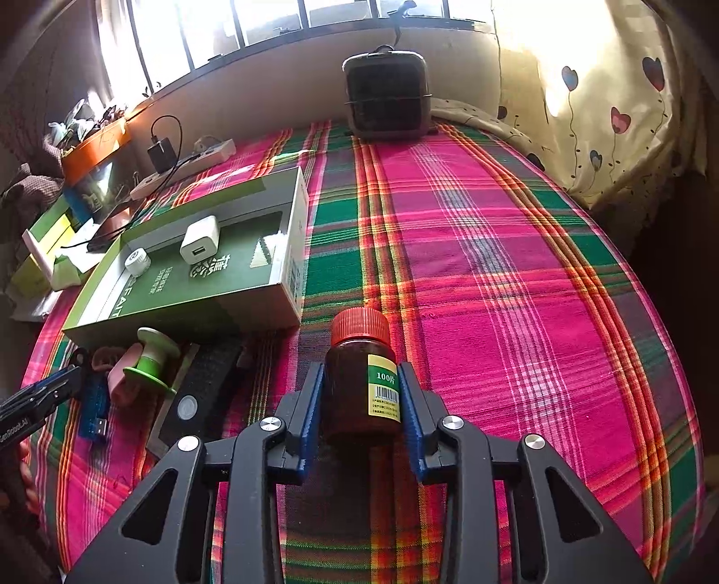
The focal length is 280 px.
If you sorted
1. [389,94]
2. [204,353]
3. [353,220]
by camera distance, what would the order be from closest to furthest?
[204,353] < [353,220] < [389,94]

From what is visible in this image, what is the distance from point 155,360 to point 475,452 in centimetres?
16.5

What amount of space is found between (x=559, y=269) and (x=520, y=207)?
0.078 m

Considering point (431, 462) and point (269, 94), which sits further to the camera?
point (269, 94)

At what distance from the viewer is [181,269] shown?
20.9 centimetres

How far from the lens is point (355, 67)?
26.1 centimetres

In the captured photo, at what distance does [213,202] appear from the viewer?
230 millimetres

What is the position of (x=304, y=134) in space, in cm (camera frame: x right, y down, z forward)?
(-9.4, -29.8, 42.3)

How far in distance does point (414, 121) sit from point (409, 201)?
0.175 meters

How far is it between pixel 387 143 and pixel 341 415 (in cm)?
35.1

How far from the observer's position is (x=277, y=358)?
0.143m

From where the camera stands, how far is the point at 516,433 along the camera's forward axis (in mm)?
98

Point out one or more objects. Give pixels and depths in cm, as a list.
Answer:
- pink-and-green plaid cloth [516,278]: 15.3 cm
- brown pill bottle [361,386]: 9.5 cm

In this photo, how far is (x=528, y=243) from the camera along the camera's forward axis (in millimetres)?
172

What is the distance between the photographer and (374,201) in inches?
8.97

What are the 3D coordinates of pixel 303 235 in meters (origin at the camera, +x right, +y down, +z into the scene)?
(-0.040, -0.049, 0.197)

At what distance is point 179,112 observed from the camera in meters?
0.436

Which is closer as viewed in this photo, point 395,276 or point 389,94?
point 395,276
